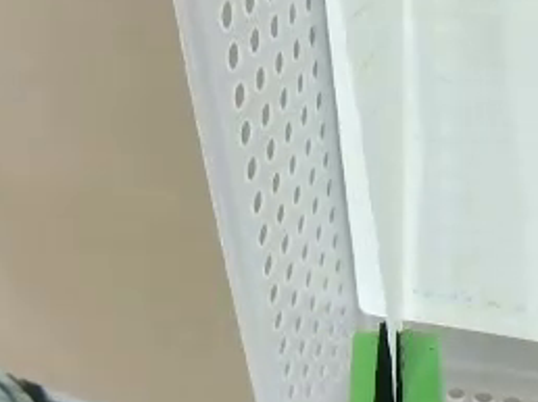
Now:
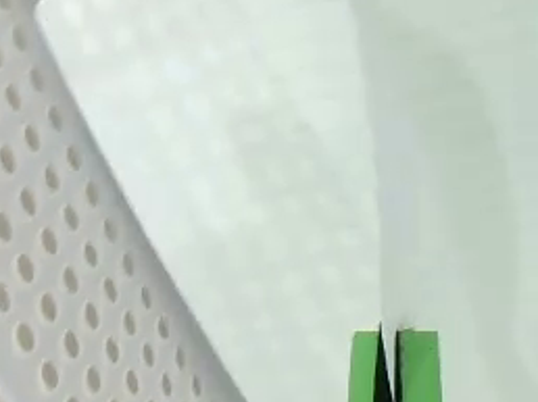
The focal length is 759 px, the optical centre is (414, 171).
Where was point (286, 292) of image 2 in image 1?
[430, 105]
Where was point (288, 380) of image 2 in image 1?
[398, 185]
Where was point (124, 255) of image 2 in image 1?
[306, 29]
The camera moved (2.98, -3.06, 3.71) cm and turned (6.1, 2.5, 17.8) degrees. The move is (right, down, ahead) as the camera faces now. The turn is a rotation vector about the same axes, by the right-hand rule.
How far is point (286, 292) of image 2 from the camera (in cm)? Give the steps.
Same point in image 1: (430, 105)
Lens distortion: small
Corrected for the turn = (430, 105) rotated by (-6.1, -2.5, -17.8) degrees = (389, 188)
Disparity in y = 188 - 292 = -104 px
Pixels from centre = 188 - 171 = 17 px
Depth = (focal length * move down - pixels from centre * move ahead) / disparity = (759 * (-3.06) - 17 * 3.71) / (-104) = (-2322.54 - 63.07) / (-104) = -2385.61 / (-104) = 22.9 cm
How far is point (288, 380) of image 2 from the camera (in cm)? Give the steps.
Same point in image 1: (398, 185)
Lens distortion: too large to triangulate
Estimated depth: about 23.9 cm
